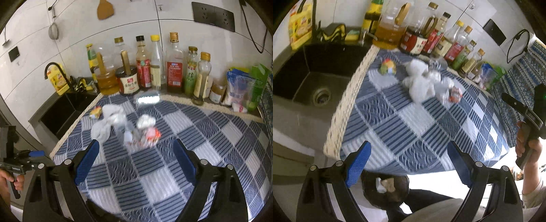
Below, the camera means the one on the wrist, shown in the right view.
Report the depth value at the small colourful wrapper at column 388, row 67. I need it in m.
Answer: Roughly 0.279 meters.
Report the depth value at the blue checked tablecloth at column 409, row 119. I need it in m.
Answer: Roughly 0.250 meters.
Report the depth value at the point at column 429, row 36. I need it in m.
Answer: Roughly 0.357 meters.
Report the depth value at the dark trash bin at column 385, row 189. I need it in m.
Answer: Roughly 0.468 meters.
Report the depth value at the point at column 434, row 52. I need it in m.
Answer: Roughly 0.420 meters.
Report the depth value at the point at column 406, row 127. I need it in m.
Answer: Roughly 0.236 meters.
